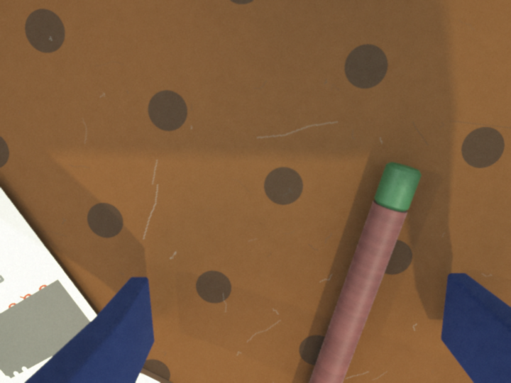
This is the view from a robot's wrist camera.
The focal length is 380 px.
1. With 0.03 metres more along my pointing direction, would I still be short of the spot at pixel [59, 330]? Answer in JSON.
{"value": false}
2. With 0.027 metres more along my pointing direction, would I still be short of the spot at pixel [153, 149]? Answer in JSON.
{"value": false}
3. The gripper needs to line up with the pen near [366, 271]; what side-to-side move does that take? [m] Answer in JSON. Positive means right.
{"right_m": 0.020}
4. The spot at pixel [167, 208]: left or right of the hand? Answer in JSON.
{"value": "left"}
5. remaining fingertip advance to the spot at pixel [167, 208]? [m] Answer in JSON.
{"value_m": 0.012}
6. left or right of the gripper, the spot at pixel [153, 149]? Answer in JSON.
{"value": "left"}
